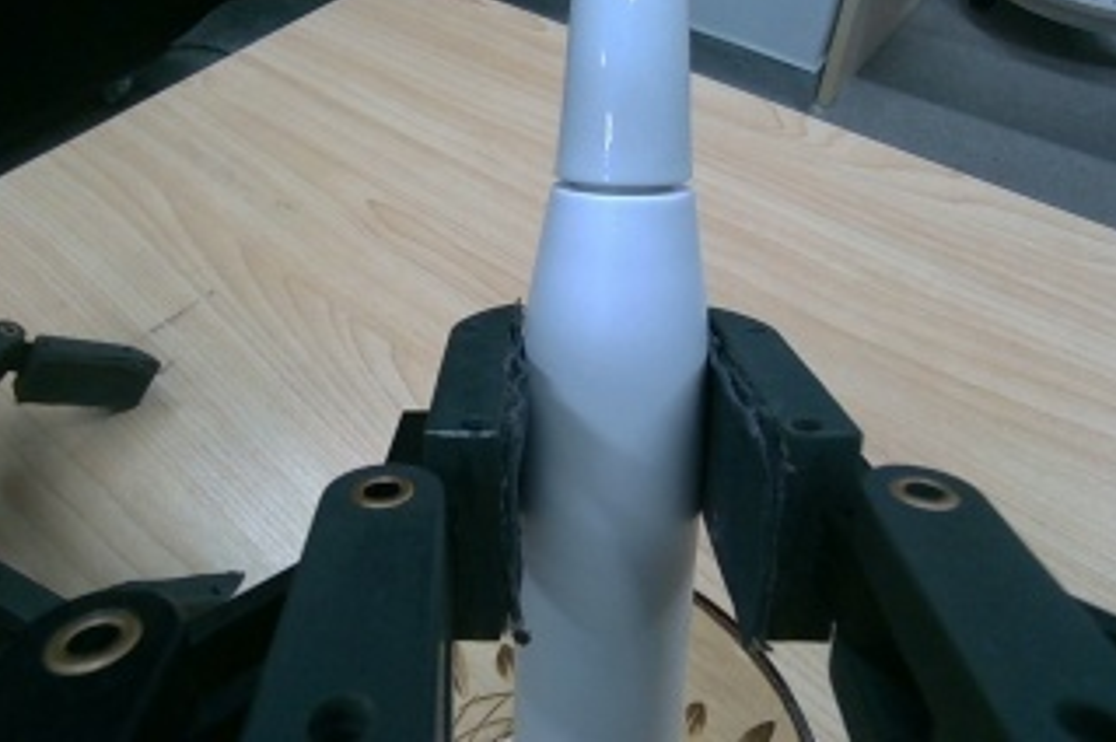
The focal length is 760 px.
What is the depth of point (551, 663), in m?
0.097
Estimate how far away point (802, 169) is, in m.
0.358
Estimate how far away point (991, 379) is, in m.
0.279
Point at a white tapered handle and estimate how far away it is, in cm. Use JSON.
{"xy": [617, 253], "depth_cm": 8.5}
